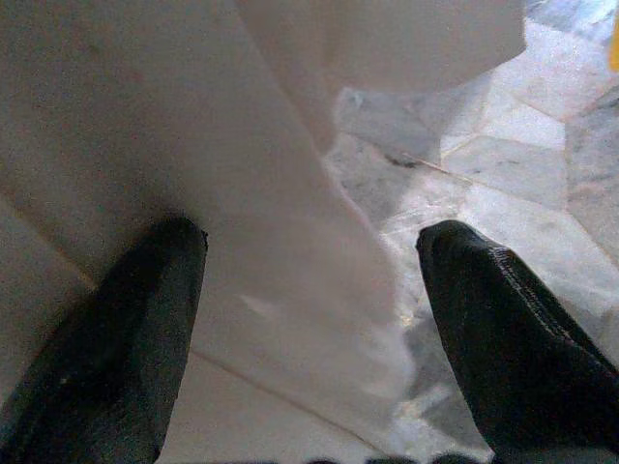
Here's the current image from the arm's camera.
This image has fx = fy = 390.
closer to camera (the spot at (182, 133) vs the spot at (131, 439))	spot at (131, 439)
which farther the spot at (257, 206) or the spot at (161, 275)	spot at (257, 206)
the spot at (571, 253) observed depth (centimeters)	67.0
